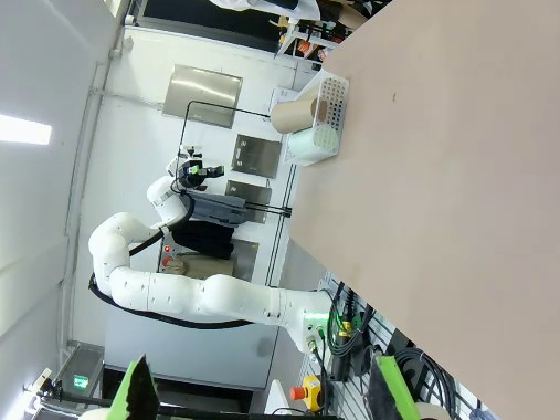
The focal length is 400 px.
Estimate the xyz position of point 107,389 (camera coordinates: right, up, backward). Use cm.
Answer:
(-211.6, -217.2, -423.3)

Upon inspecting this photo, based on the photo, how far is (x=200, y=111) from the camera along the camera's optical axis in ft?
13.87

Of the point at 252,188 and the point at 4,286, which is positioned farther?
the point at 252,188

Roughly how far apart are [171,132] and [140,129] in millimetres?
347

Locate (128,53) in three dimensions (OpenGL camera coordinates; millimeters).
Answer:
(-1669, 1779, -4035)

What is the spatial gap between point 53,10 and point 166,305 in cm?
280.6

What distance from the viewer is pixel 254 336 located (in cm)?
425.5

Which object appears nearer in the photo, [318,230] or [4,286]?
[318,230]

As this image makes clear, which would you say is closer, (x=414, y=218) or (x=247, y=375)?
(x=414, y=218)

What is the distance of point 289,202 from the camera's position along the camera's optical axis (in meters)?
4.46

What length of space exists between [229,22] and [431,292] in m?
4.30

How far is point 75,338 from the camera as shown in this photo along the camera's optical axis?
162.12 inches

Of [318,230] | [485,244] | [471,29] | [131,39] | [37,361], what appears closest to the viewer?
[485,244]

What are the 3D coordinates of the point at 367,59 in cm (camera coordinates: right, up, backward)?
(19.7, 34.3, -85.0)

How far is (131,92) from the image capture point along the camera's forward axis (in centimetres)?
409.0

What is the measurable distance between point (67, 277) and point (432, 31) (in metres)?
4.42

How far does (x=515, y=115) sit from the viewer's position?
1.231 ft

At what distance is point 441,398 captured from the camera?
1.919 ft

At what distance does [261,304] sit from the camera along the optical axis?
1059mm

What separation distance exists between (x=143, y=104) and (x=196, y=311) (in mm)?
3641

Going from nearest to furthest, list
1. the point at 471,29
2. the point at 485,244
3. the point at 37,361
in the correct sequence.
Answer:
1. the point at 485,244
2. the point at 471,29
3. the point at 37,361

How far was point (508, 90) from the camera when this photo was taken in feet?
1.28

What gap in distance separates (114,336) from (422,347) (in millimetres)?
4233
